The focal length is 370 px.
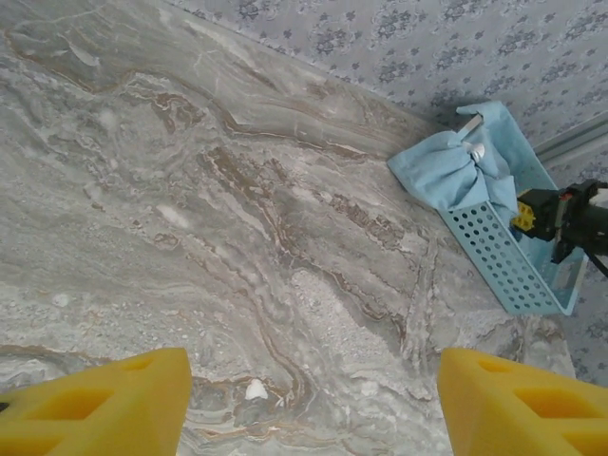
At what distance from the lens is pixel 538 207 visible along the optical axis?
0.489m

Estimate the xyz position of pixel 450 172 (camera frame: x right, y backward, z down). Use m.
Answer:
(0.187, -0.489, -0.074)

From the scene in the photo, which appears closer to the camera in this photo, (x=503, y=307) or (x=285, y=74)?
(x=285, y=74)

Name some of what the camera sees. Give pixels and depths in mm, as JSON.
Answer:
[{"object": "basket", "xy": [508, 266], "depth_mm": 526}, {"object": "t-shirt", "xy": [446, 171], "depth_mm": 489}]

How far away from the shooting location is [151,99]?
0.380m

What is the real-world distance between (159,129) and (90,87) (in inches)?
2.76

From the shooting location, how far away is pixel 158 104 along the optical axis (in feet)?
1.255

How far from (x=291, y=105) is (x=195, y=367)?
33.0cm

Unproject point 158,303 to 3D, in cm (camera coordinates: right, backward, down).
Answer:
(-13.0, -32.0, 6.5)

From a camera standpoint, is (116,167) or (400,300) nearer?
(116,167)

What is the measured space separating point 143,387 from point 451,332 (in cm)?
49.5

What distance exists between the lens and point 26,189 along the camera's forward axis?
0.972 ft

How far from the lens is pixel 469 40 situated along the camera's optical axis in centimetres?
52.1

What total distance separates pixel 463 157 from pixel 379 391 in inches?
12.14

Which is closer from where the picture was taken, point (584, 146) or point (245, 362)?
point (245, 362)

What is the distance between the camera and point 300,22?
0.484m

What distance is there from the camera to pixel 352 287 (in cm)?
43.6

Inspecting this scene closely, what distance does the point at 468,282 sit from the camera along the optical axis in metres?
0.553
